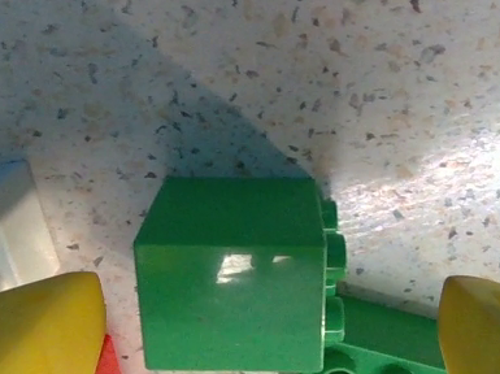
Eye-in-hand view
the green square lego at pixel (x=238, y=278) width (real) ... 4.2 cm
